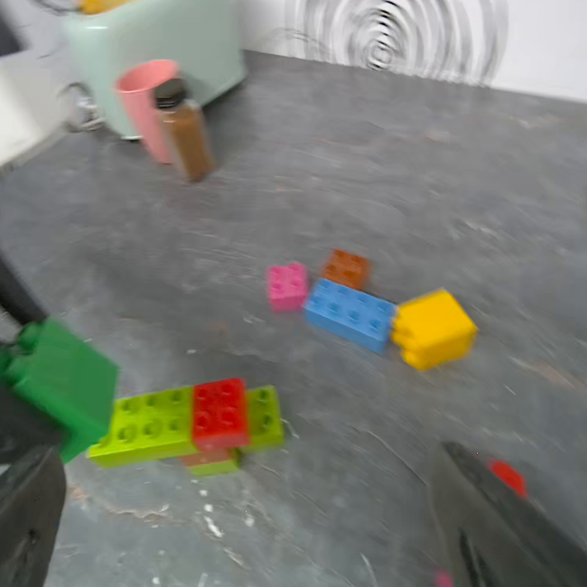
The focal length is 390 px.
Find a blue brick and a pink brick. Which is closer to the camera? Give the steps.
Blue brick: pixel (340, 308), depth: about 29.9 cm
Pink brick: pixel (285, 277), depth: about 33.6 cm
Comparison: 29.9 < 33.6
Closer to the camera: blue brick
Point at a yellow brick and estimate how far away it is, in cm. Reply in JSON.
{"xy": [433, 328], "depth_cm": 26.3}
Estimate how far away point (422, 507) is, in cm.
22.7
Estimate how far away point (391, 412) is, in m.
0.27
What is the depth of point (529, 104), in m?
0.45
